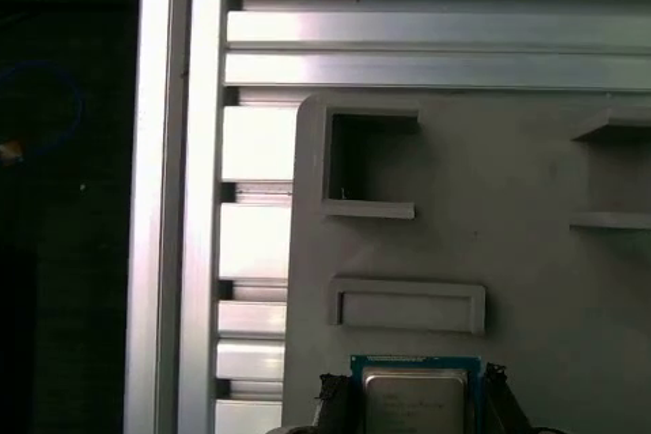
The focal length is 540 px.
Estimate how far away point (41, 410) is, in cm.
106.1
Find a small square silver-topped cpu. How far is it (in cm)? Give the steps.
Pixel: (413, 407)
Opposite edges: (365, 425), (465, 426)
Span in pixels = sqrt((465 - 365)^2 + (426 - 425)^2) = 100 px
Real span ≈ 2.8 cm
Distance from the camera = focal length * real span / span in pixels = 540 * 2.8 / 100 = 15.1 cm
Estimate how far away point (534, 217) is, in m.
0.212
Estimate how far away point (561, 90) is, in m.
0.221
